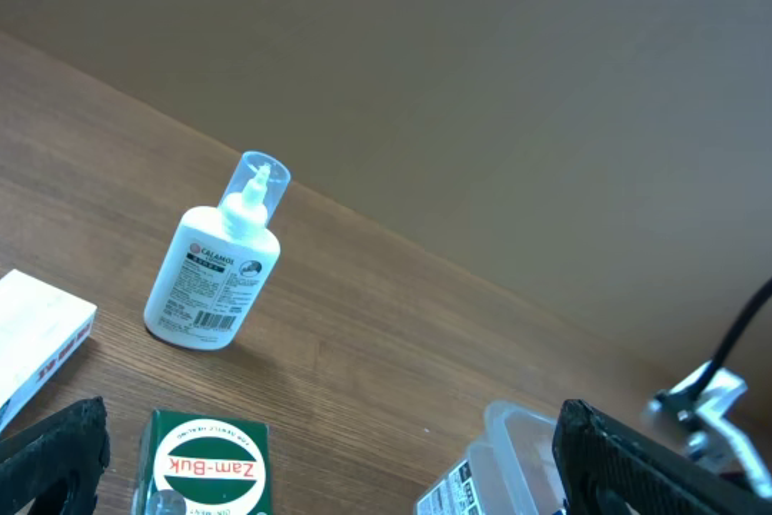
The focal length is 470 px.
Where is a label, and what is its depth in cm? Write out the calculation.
Pixel: (220, 279)
Opposite edges: (176, 280), (248, 308)
Span in pixels = sqrt((248 - 176)**2 + (308 - 280)**2) = 77 px
Real span ~ 4.8 cm
Depth = focal length * real span / span in pixels = 470 * 4.8 / 77 = 29.3 cm
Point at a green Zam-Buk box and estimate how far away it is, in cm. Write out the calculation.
Pixel: (205, 452)
Opposite edges: (140, 462), (268, 462)
Span in pixels = 268 - 140 = 128 px
Real span ~ 6.3 cm
Depth = focal length * real span / span in pixels = 470 * 6.3 / 128 = 23.1 cm
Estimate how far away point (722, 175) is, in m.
0.59
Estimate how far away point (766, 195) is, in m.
0.60
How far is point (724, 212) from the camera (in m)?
0.62
